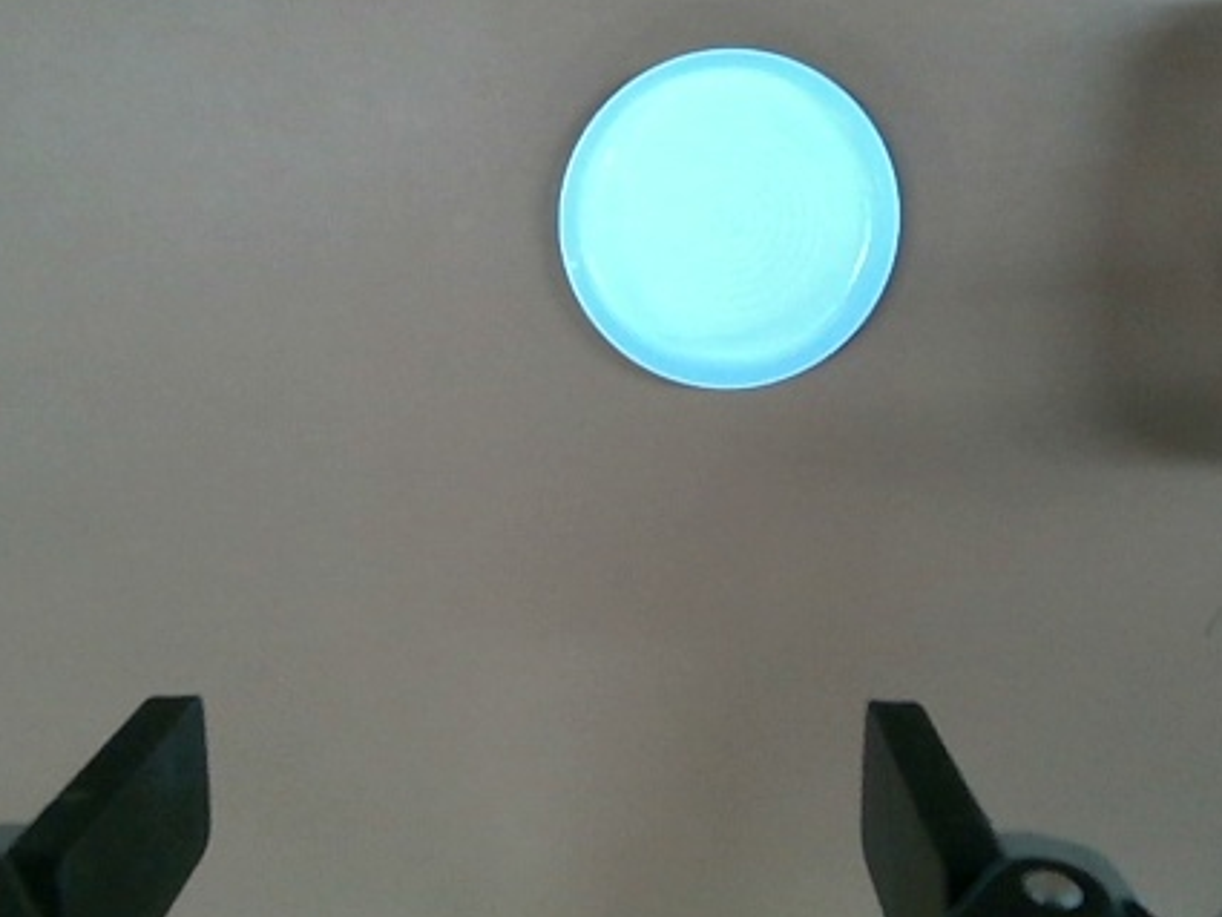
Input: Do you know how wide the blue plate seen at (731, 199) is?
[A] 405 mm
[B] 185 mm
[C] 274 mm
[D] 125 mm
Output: B
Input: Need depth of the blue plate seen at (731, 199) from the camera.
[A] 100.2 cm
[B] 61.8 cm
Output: B
